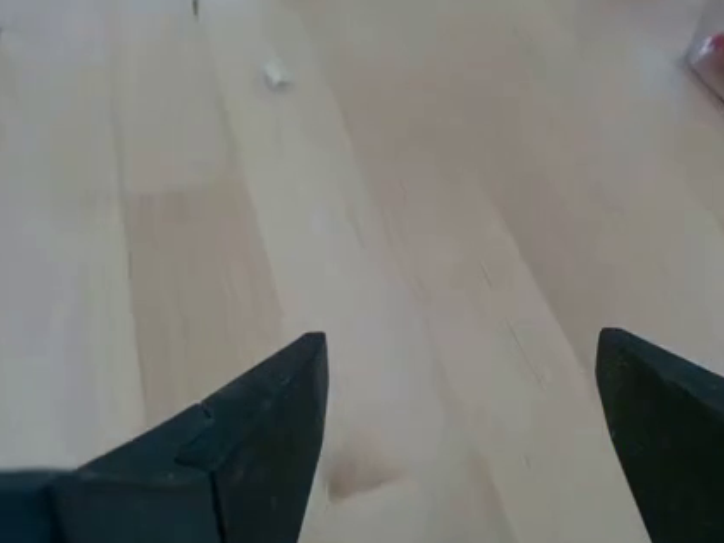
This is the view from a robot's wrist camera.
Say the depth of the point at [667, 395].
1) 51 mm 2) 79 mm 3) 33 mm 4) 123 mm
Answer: 2)
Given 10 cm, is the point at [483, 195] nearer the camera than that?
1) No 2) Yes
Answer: 1)
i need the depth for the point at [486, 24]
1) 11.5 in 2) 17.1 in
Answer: 1)
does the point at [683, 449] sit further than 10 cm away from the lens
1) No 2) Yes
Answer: 1)
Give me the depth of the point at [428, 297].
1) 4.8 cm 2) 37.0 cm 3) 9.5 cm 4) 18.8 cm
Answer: 4)
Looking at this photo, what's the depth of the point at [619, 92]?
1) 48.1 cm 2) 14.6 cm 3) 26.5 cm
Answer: 3)
